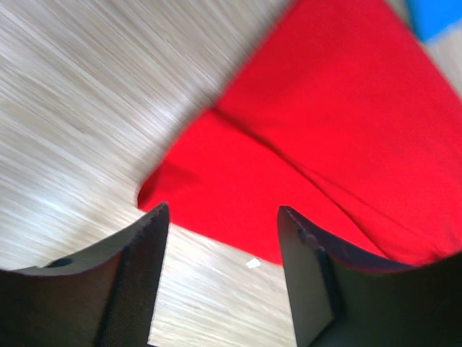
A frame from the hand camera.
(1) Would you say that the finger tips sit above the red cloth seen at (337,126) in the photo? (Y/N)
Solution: N
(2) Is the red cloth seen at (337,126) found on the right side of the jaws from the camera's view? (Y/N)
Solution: Y
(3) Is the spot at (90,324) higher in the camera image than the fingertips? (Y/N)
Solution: N
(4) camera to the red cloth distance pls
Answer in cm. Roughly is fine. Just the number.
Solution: 22
